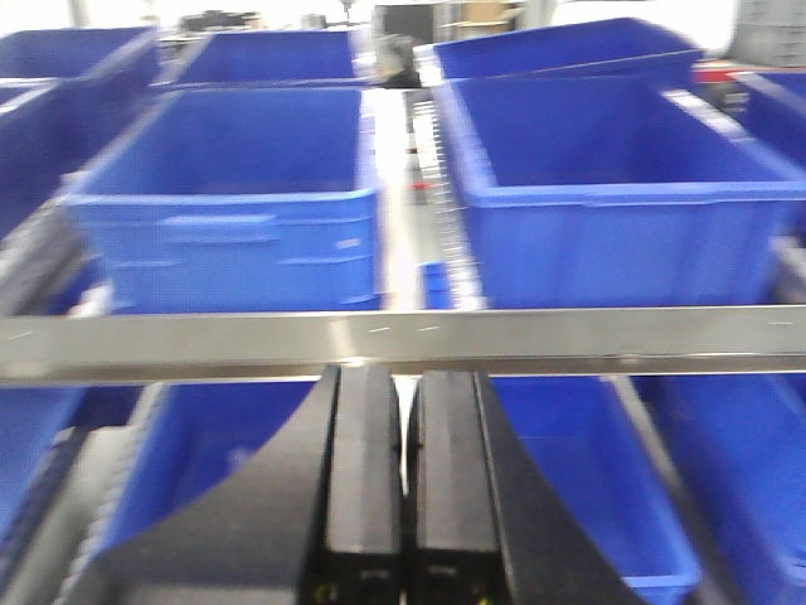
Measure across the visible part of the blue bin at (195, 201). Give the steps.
Real span ≈ 31.8 cm
Edge pixels: (68, 204), (375, 197)
Span in pixels = √((375 - 68)² + (204 - 197)²) = 307 px
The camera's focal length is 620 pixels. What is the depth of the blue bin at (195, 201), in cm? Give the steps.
Distance = focal length · real span / span in pixels = 620 · 31.8 / 307 = 64.2 cm
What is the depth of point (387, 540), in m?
0.077
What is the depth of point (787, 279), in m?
0.769
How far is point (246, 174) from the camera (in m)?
1.078
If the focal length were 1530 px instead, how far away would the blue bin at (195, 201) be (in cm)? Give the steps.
Distance = focal length · real span / span in pixels = 1530 · 31.8 / 307 = 158.5 cm
